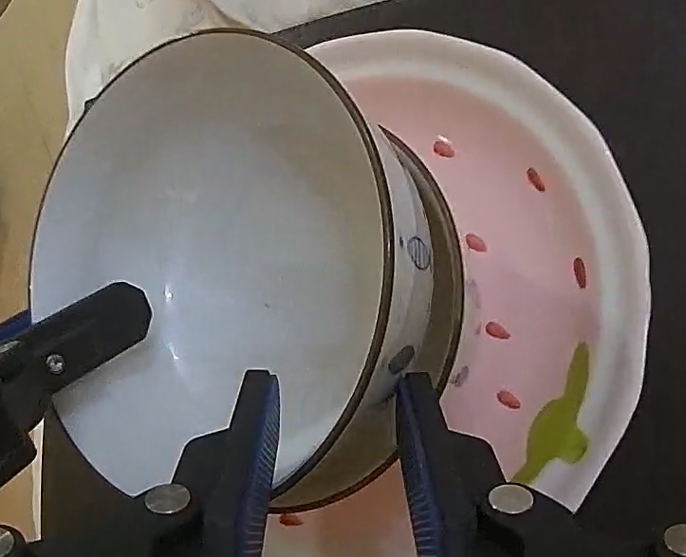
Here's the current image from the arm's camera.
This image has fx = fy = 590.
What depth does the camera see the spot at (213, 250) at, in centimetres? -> I'd say 17.1 centimetres.
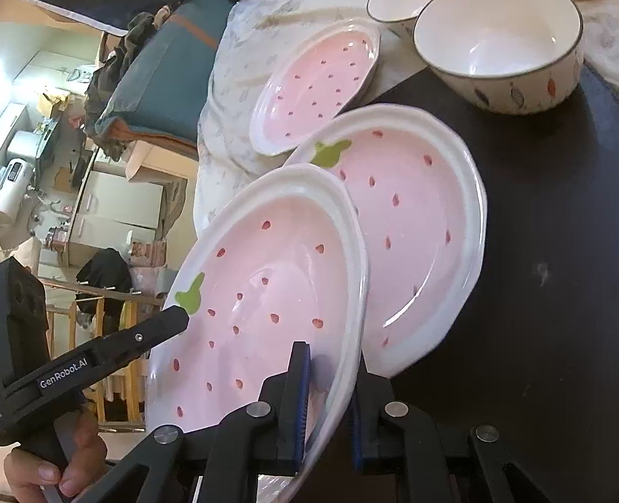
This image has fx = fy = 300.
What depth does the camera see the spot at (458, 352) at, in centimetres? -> I'd say 15.2 centimetres.
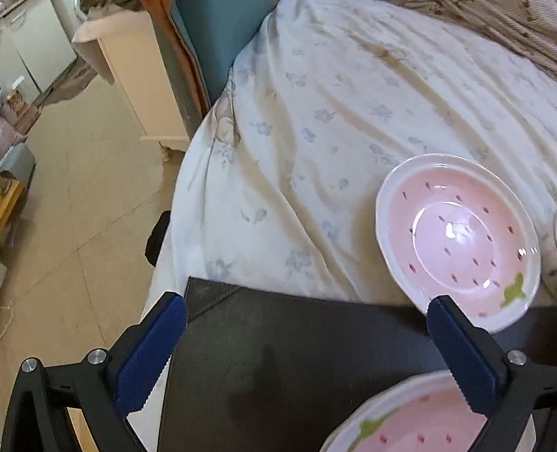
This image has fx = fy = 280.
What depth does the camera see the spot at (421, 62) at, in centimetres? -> I'd say 39.8 centimetres.
